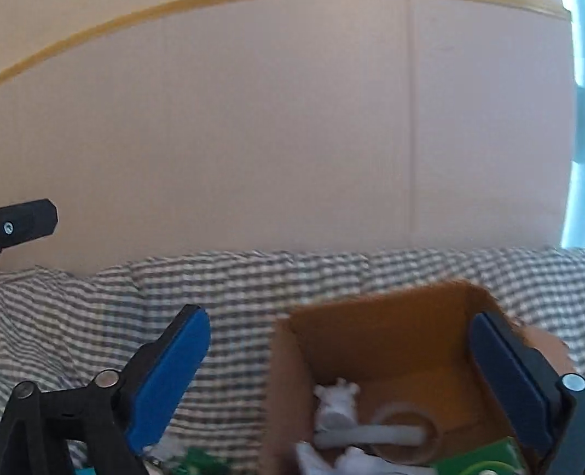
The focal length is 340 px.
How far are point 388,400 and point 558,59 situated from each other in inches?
24.40

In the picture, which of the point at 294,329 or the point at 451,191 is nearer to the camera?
the point at 294,329

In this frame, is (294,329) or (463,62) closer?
(294,329)

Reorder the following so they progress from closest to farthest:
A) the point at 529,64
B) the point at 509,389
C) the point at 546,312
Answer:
the point at 509,389 < the point at 546,312 < the point at 529,64

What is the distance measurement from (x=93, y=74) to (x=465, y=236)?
2.426ft

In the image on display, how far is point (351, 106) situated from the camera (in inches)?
18.76

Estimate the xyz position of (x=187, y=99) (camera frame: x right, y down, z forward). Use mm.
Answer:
(-175, -218, 495)

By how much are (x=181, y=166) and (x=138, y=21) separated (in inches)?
10.80

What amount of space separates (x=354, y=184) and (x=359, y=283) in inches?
6.14

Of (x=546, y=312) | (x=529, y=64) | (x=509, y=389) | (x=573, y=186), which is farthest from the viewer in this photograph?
(x=573, y=186)

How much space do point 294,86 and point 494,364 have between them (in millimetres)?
476

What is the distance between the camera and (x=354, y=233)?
1.816 ft

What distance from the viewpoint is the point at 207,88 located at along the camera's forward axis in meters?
0.486

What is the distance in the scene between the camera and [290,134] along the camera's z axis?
50.2 centimetres

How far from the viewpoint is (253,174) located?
533mm

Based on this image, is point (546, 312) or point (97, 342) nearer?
point (546, 312)

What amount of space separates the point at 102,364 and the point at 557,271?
29.16 inches

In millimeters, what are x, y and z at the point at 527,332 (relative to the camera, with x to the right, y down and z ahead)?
(202, 89, 236)

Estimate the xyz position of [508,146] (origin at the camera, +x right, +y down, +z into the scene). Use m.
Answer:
(0.358, -0.150, 0.466)

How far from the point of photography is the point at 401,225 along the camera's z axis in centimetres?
53.9

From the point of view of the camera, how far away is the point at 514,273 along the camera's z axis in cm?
40.4

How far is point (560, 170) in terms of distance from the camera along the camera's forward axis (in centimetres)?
46.5

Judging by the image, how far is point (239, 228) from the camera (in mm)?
571
